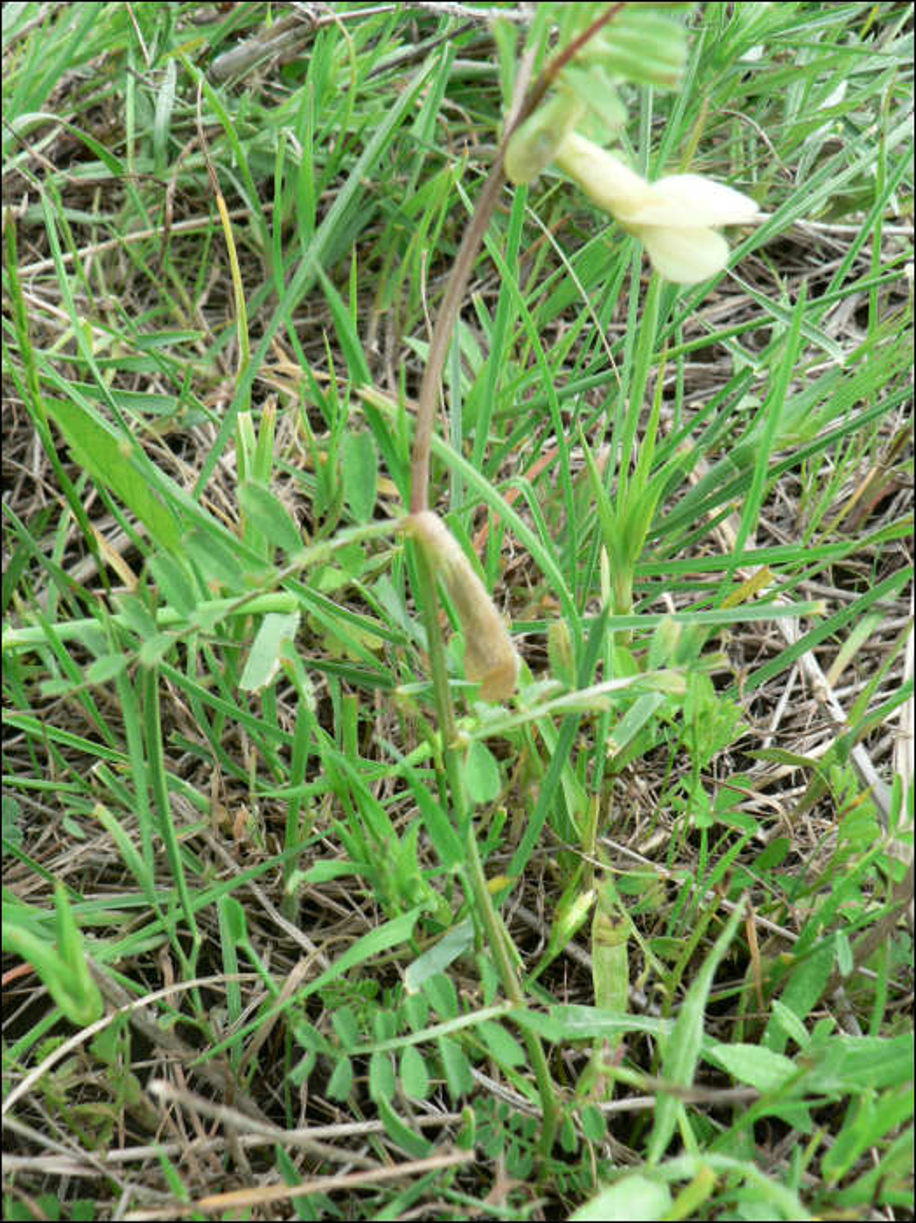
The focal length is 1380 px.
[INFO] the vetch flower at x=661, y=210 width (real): 0.4 inches
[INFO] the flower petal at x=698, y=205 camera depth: 7.0 inches
